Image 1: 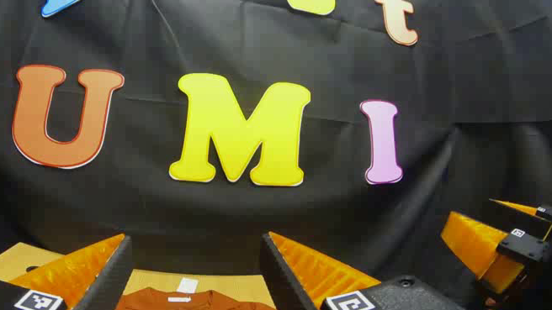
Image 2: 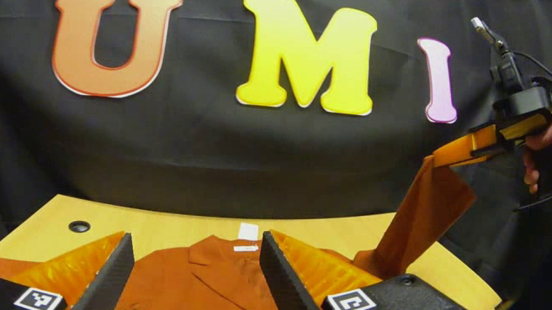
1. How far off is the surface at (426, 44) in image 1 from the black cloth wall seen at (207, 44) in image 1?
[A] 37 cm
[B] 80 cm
B
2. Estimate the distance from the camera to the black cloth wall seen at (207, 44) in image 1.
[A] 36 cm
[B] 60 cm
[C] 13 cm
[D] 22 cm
B
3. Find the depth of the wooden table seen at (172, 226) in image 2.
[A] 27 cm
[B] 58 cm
B
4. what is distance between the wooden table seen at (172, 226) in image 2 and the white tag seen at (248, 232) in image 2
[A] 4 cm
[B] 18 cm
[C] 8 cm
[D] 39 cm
B
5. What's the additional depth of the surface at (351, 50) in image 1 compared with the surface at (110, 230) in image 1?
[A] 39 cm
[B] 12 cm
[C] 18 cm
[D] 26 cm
C
